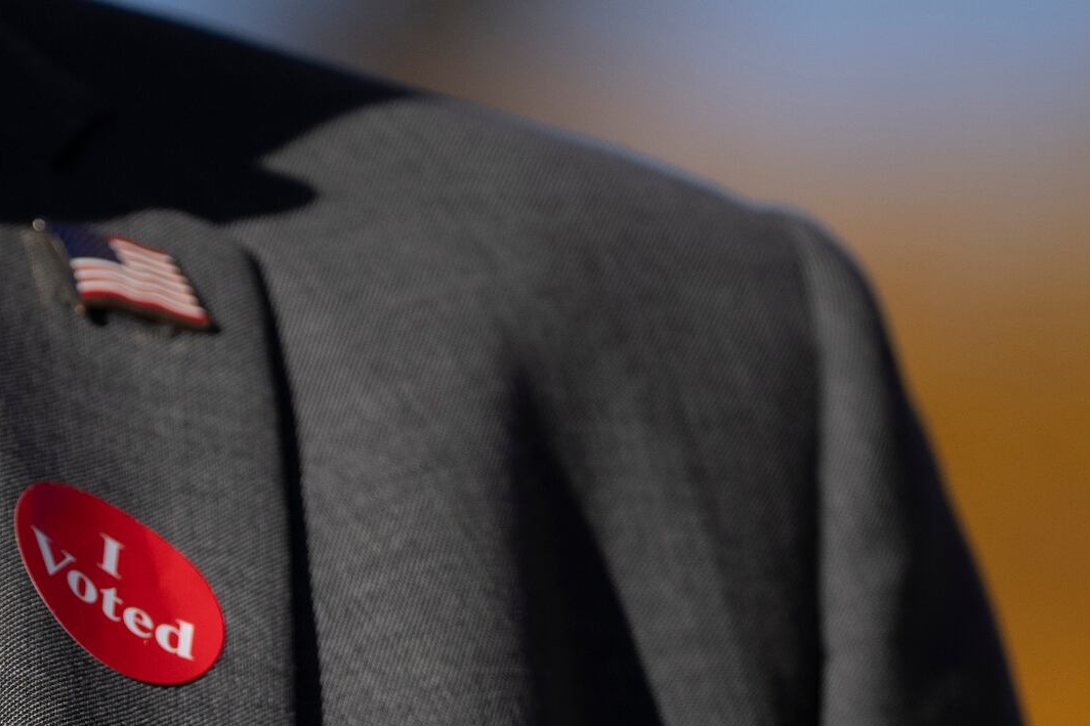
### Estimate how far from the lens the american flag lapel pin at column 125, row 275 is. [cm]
30.6 cm

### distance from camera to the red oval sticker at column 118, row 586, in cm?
27.9 cm

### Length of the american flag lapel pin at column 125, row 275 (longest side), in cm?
2.4 cm

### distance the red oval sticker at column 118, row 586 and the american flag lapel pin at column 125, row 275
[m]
0.045 m

